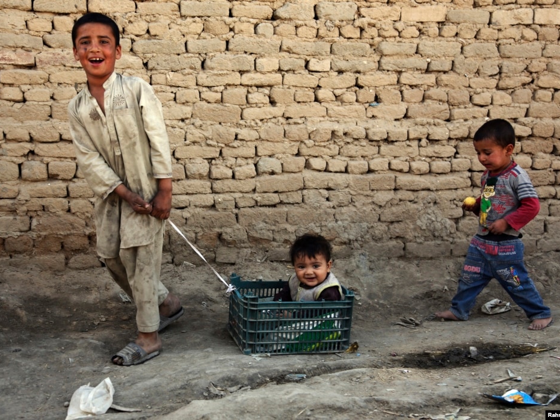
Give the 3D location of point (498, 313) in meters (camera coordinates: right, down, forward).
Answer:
(1.58, 0.75, 4.83)

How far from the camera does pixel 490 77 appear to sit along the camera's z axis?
5.18 metres

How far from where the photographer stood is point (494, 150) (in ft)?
13.9

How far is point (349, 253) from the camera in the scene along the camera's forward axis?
5175 mm

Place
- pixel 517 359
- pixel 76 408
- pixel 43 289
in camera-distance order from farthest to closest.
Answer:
pixel 43 289
pixel 517 359
pixel 76 408

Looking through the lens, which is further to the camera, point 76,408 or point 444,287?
point 444,287

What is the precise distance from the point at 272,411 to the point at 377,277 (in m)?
2.28

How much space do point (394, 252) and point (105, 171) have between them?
249 centimetres

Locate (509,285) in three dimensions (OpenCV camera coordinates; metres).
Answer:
(1.51, 0.50, 4.40)

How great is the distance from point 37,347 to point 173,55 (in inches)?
84.4

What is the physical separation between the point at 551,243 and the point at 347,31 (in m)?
2.36

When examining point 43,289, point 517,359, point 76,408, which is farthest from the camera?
point 43,289

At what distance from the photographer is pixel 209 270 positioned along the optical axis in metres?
4.99

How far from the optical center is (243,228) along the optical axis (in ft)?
16.3

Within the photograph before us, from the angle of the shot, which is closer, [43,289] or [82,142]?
[82,142]

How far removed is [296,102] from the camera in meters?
4.93

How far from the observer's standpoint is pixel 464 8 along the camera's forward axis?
507 cm

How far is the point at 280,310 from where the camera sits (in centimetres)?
388

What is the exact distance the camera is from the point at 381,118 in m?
5.08

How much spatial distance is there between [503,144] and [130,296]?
2.67 meters

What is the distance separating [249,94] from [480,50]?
1.81m

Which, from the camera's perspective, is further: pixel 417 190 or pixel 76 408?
pixel 417 190

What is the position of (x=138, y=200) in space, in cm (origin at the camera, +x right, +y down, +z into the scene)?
(-77, -5, 365)
